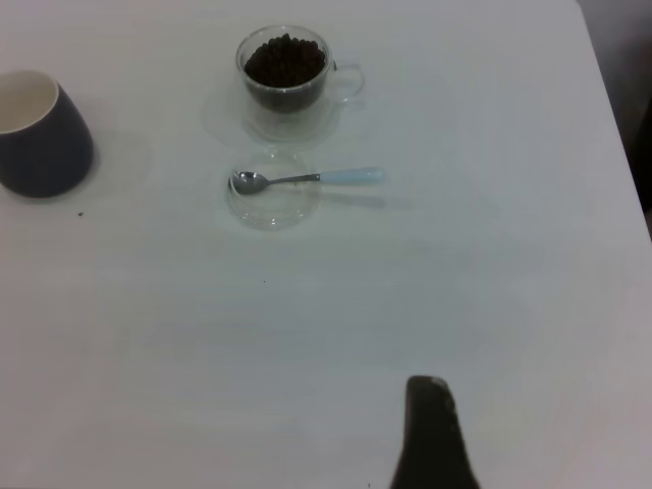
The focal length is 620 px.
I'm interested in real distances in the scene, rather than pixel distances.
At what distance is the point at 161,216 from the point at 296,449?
247 mm

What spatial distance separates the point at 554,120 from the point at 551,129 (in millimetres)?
13

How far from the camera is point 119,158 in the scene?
1.992 feet

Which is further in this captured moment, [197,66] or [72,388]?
[197,66]

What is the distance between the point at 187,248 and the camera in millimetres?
551

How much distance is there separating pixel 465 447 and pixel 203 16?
1.786 ft

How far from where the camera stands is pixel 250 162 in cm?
60.2

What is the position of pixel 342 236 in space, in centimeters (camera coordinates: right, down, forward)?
(2.0, -1.2, 55.3)

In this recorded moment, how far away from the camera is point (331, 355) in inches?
19.44

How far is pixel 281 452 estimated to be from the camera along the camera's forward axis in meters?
0.454

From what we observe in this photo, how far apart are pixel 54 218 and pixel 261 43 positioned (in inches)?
9.84

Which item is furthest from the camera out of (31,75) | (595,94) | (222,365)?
(595,94)

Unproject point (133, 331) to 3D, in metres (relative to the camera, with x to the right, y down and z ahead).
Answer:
(-0.152, 0.067, 0.509)

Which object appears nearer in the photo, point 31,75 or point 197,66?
point 31,75

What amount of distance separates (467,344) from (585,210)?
0.177 meters

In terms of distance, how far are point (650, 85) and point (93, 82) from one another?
83.7 cm

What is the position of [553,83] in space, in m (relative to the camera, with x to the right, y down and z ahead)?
(0.241, -0.174, 0.647)

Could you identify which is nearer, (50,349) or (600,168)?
(50,349)

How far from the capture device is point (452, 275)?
0.530 meters

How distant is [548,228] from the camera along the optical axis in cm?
55.3

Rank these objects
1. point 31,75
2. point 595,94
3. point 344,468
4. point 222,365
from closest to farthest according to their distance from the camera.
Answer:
point 344,468 < point 222,365 < point 31,75 < point 595,94

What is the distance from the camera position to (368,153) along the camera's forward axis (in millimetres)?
604

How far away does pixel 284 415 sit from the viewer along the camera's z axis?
0.469 m
